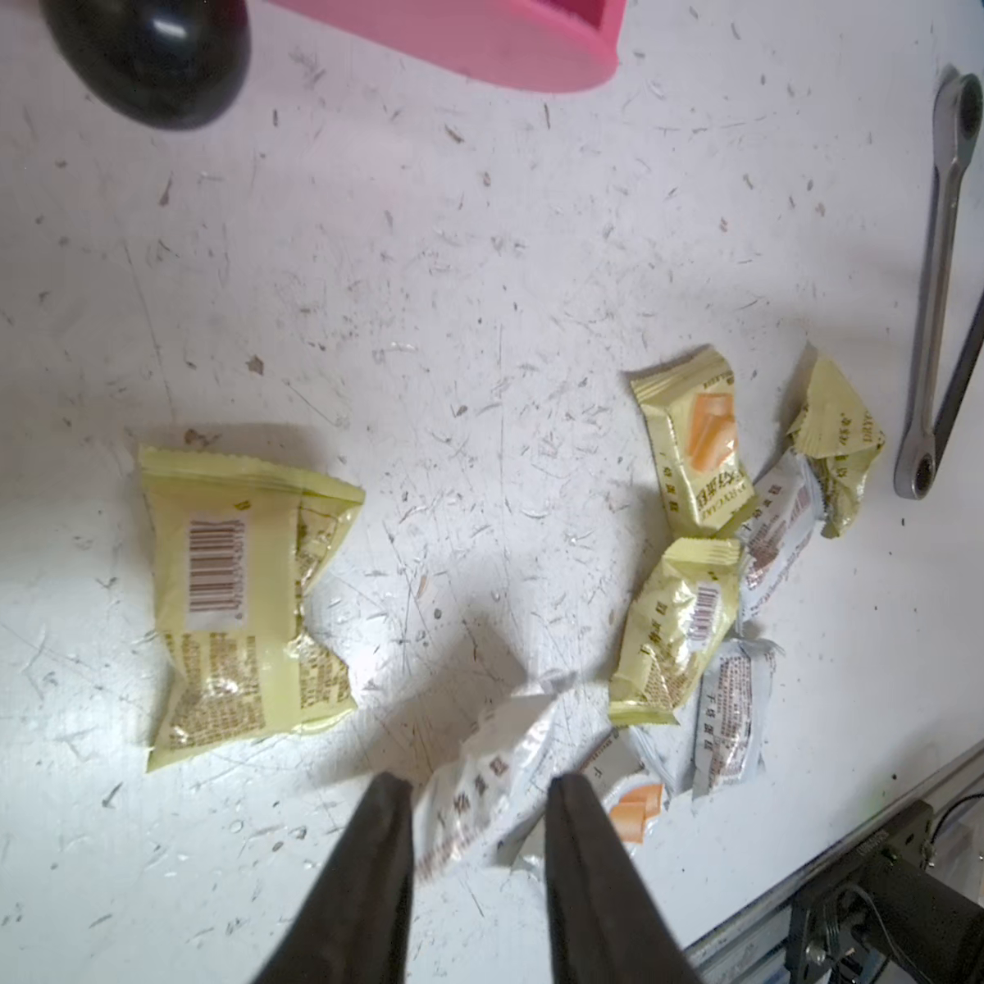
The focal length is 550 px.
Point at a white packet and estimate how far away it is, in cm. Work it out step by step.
Position in the image: (739, 678)
Endpoints: (700, 714), (763, 725)
Apparent span = √((763 - 700)² + (725 - 714)²) = 64 px
Actual span ≈ 3.0 cm
Depth = focal length × actual span / apparent span = 550 × 3.0 / 64 = 25.8 cm
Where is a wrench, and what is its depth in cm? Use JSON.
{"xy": [957, 107], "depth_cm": 31.1}
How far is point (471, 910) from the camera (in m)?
0.219
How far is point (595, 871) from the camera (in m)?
0.070
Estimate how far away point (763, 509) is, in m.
0.266
